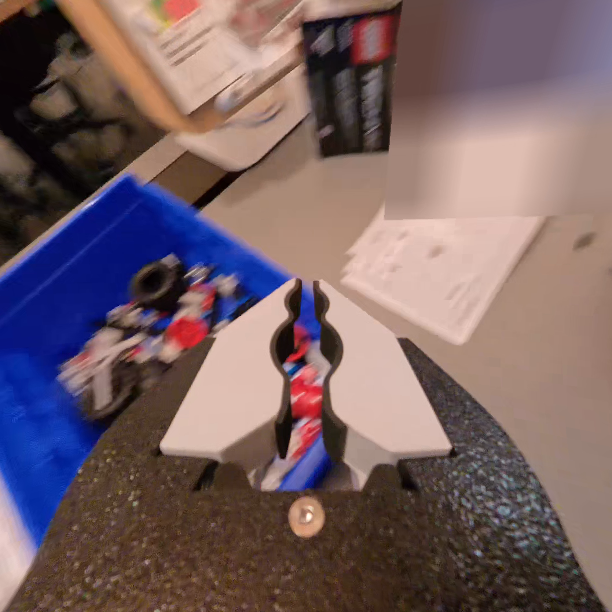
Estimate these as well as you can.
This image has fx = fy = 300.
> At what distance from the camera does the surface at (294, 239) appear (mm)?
343
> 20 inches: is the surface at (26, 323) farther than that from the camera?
no
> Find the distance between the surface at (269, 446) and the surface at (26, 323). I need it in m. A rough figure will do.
0.33
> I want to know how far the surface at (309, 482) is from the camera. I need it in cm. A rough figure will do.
19
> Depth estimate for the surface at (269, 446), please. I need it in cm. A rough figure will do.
7
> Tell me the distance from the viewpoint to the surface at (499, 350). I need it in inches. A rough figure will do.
10
